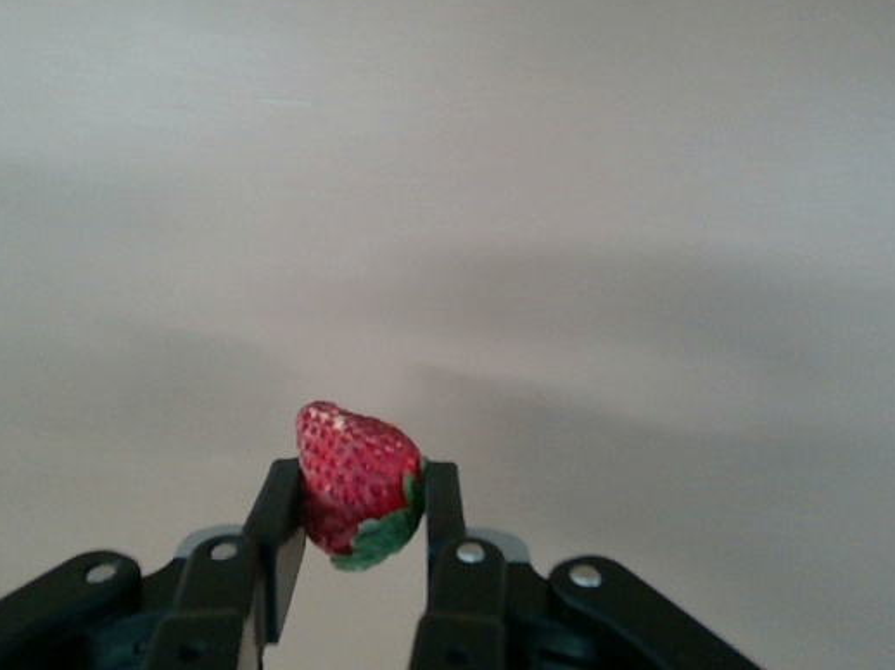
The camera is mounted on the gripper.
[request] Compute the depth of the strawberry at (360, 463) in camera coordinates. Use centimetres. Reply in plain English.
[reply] From the lens, the strawberry at (360, 463) is about 14.7 cm away.
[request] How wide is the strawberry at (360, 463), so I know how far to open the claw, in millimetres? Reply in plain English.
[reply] From the image, the width of the strawberry at (360, 463) is estimated at 26 mm.
